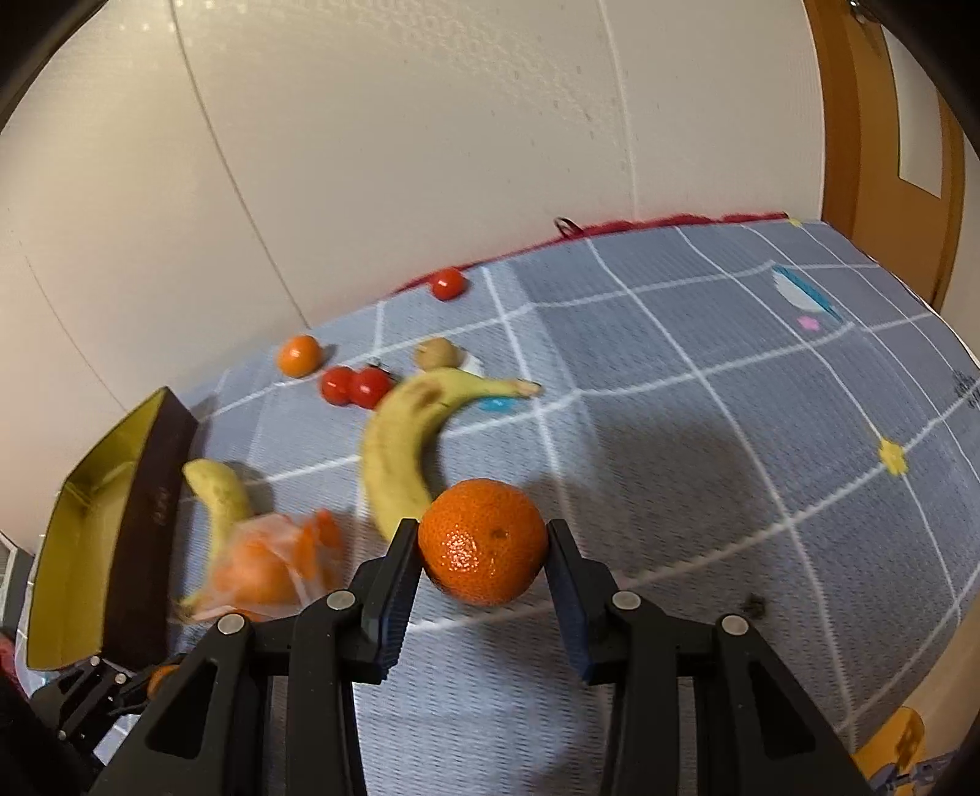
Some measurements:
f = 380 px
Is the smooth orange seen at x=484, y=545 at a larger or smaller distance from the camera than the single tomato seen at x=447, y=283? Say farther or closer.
closer

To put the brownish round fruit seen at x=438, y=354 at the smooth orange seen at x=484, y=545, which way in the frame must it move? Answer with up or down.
down

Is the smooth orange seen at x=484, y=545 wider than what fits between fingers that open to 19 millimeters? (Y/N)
Y

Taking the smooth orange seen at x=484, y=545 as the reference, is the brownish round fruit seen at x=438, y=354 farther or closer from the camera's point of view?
farther

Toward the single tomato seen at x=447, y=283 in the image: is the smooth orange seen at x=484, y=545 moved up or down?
up

